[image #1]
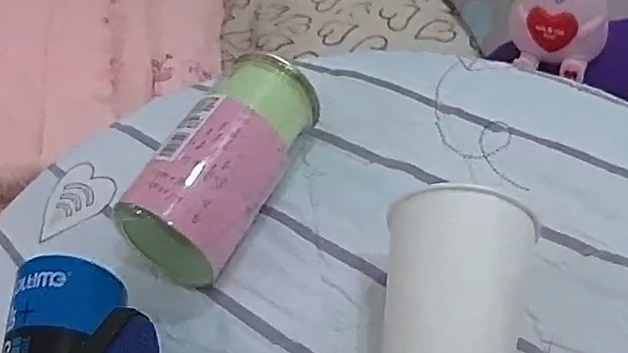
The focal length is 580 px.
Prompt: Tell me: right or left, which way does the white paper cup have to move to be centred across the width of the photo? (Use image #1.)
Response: left

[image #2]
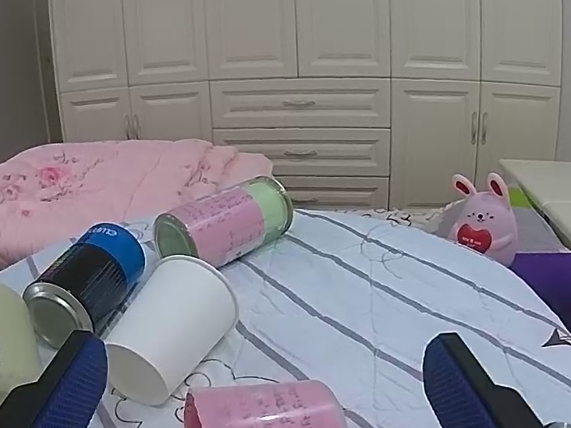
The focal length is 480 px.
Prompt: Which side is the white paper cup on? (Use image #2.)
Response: left

